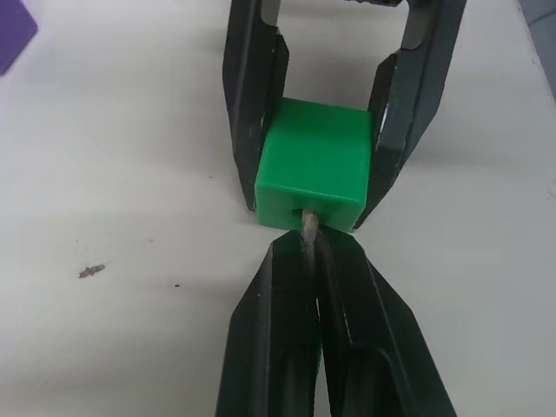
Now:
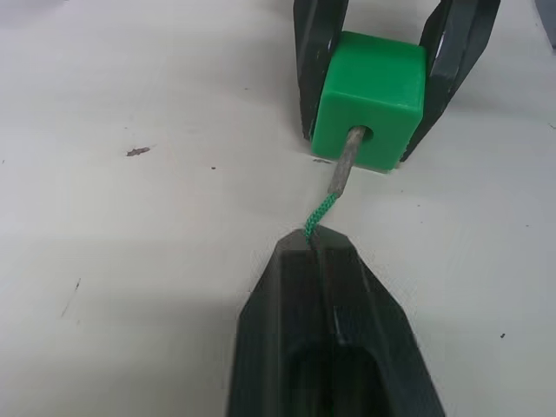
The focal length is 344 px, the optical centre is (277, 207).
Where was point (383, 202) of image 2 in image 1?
hidden
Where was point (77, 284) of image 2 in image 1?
out of view
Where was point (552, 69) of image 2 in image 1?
[515, 96]
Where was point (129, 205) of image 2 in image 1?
[88, 336]
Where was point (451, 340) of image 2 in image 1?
out of view
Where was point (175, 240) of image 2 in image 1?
[139, 370]
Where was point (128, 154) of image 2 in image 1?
[80, 275]
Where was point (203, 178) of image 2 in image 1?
[162, 292]
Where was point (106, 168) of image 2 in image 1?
[60, 296]
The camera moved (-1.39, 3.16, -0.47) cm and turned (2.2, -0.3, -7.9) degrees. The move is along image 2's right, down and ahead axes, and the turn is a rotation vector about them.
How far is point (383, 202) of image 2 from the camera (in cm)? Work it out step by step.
Match in image 1: hidden, so can't triangulate
Depth by eye ≈ 10.2 cm
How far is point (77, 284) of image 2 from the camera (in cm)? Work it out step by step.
Match in image 1: out of view, so can't triangulate
Depth by eye ≈ 8.4 cm
